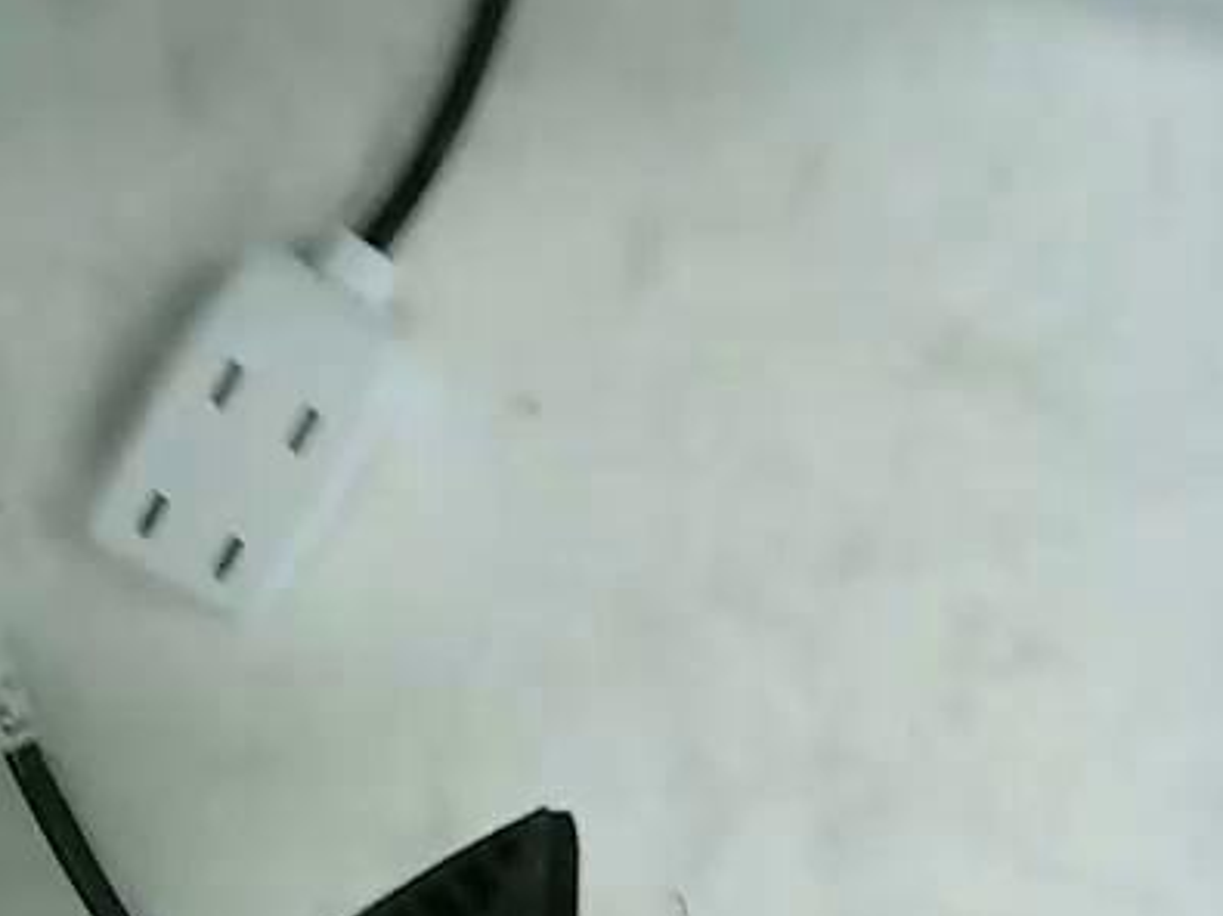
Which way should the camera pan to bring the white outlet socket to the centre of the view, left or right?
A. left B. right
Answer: A
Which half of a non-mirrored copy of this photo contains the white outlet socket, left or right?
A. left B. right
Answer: A
